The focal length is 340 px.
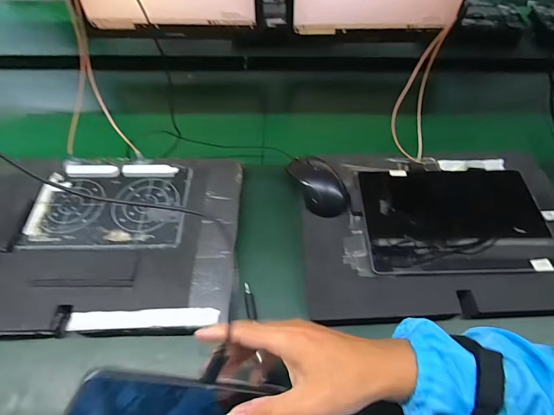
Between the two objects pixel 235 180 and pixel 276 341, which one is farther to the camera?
pixel 235 180

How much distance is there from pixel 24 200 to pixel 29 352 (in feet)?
0.685

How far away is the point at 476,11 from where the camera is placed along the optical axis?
843 millimetres

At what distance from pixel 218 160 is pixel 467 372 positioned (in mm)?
425

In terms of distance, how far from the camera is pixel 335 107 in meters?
0.723

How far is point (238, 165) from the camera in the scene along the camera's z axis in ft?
1.762

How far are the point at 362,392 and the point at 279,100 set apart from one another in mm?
648

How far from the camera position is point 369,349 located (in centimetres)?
29.0

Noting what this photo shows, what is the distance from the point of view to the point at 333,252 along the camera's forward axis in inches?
18.00

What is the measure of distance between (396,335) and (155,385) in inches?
8.63

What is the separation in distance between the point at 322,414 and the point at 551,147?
56.7 cm

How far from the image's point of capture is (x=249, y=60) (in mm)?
757

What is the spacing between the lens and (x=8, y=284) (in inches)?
17.12

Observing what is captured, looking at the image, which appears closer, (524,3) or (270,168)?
(270,168)

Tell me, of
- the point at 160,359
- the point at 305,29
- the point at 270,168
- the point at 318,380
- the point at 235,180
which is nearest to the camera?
the point at 318,380

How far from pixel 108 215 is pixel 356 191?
35.4 centimetres

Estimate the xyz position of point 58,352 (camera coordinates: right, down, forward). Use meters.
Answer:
(-0.253, 0.169, 0.410)

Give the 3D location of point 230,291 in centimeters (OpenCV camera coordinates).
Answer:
(-5.7, 10.4, 43.1)

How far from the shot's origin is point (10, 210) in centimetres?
48.6

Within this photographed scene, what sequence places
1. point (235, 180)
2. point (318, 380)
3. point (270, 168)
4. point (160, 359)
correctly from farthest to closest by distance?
point (270, 168) → point (235, 180) → point (160, 359) → point (318, 380)

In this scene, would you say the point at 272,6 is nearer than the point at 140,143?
No

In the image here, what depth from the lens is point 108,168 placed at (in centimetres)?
53.0

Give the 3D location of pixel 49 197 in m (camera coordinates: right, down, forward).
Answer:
(-0.324, -0.014, 0.503)
